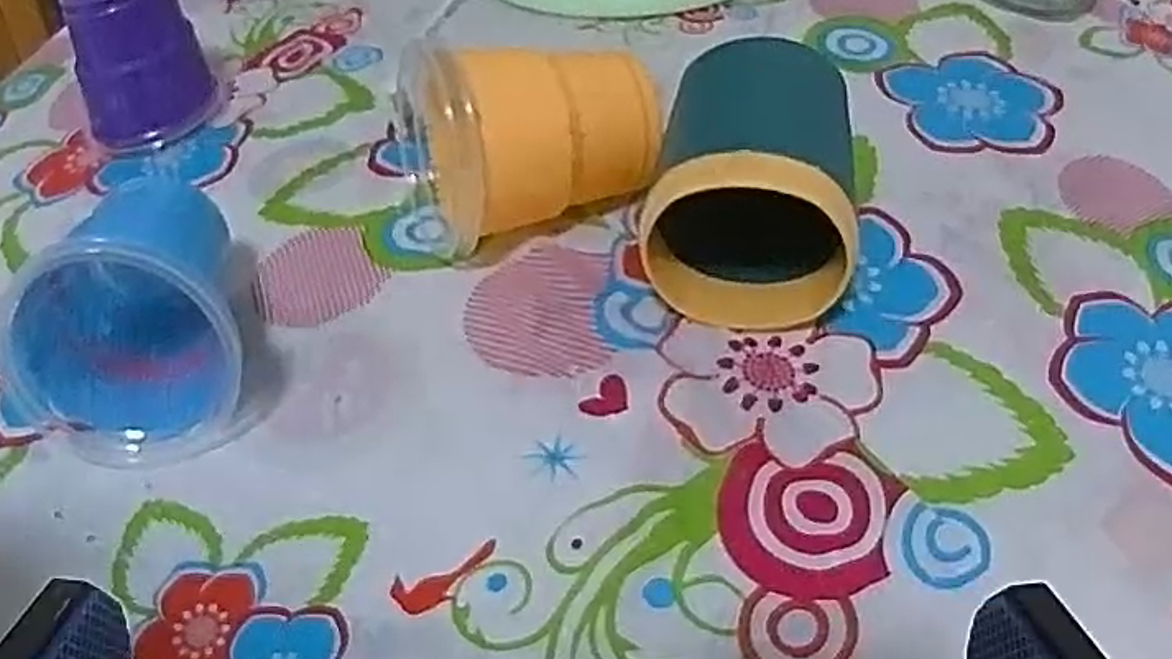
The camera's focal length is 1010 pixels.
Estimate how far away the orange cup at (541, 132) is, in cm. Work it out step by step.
Actual size ≈ 6.1 cm
Opposite edges: (515, 47), (567, 217)
Size in pixels = √((567 − 515)² + (217 − 47)²) = 178 px
Distance = focal length × actual size / size in pixels = 1010 × 6.1 / 178 = 34.6 cm
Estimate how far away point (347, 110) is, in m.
0.453
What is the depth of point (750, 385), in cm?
29.9
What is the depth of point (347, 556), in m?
0.266
